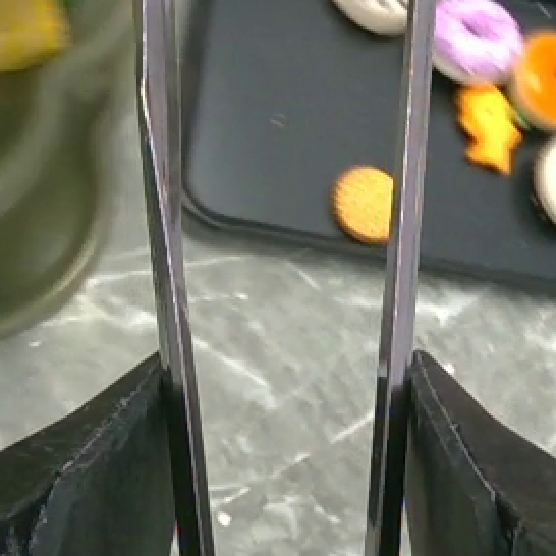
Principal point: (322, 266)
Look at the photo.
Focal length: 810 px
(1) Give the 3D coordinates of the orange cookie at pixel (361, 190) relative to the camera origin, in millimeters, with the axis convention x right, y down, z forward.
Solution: (25, -48, 509)
